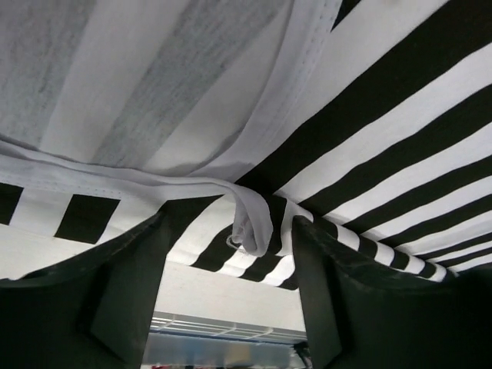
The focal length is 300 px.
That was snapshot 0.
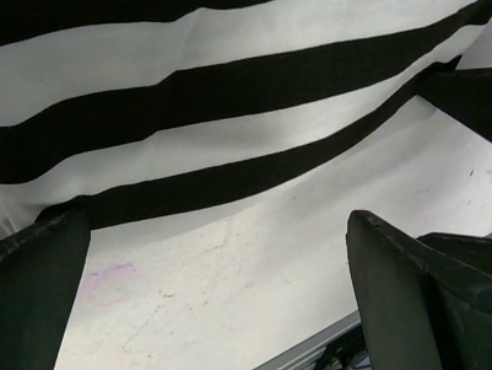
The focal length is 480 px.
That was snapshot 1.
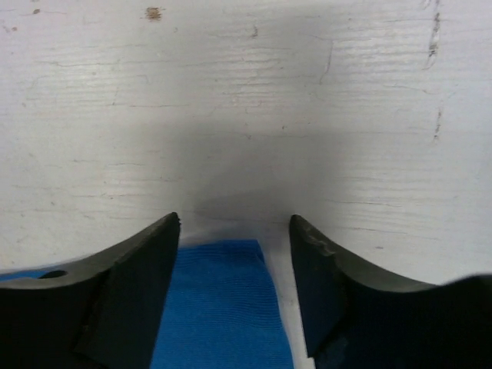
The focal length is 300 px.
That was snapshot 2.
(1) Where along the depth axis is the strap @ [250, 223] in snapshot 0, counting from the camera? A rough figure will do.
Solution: The camera is 14 cm from the strap @ [250, 223] in snapshot 0.
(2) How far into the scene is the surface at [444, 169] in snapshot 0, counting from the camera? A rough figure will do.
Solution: Maybe 14 cm.
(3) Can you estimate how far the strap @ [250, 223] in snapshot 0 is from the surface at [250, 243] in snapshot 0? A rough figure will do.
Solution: approx 1 cm
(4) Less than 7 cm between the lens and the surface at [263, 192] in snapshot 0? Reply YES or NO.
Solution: NO
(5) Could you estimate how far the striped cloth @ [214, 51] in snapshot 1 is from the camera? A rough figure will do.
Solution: The striped cloth @ [214, 51] in snapshot 1 sits about 13 cm away.
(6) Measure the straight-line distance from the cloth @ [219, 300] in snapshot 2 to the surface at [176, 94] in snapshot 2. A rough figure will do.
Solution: Around 12 cm, point to point.
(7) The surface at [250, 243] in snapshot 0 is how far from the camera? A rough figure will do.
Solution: 14 cm or so.
